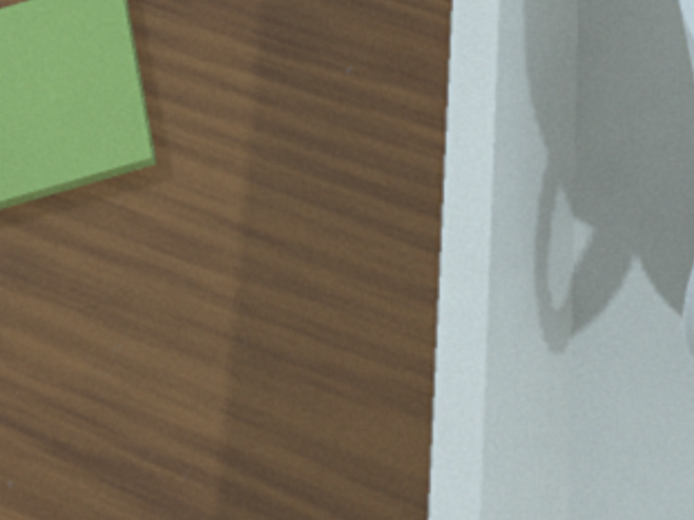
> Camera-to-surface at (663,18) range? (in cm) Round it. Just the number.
53
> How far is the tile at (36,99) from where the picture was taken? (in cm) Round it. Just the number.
56
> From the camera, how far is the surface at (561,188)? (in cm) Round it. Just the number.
49
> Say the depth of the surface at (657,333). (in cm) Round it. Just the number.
49
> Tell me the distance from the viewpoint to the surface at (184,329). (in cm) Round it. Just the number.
53
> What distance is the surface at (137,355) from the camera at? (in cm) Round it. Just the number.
53
